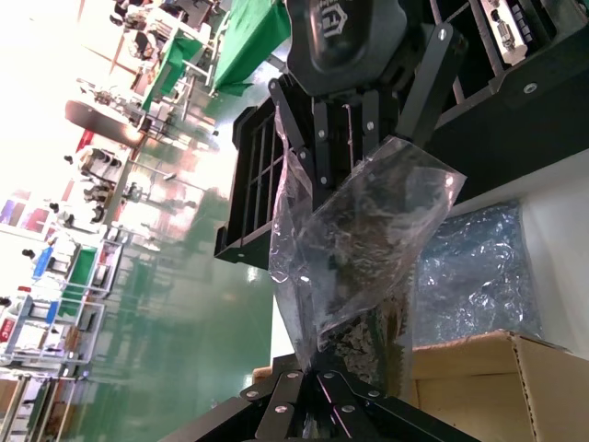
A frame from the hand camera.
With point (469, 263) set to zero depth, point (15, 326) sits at 4.91 m.
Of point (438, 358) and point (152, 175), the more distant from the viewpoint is point (152, 175).
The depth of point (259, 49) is 1.65 m.
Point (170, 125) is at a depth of 6.46 m.
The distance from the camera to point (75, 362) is 5.74 m.
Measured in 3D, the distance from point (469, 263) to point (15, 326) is 6.74 m.
